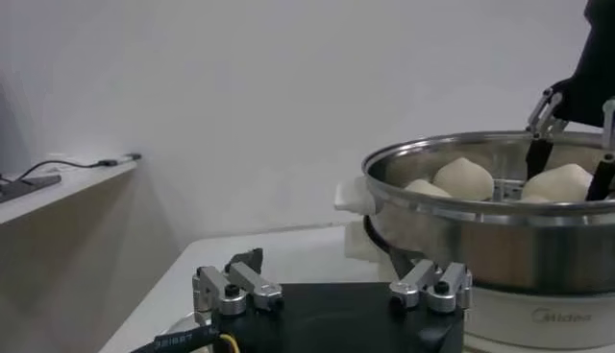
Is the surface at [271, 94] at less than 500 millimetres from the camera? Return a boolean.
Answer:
false
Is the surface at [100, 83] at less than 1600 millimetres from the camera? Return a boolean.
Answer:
true
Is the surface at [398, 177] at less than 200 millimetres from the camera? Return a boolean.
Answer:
false
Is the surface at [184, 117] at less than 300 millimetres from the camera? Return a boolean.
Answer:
false
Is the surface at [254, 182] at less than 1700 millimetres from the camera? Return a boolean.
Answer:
true
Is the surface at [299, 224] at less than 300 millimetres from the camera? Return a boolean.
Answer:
false
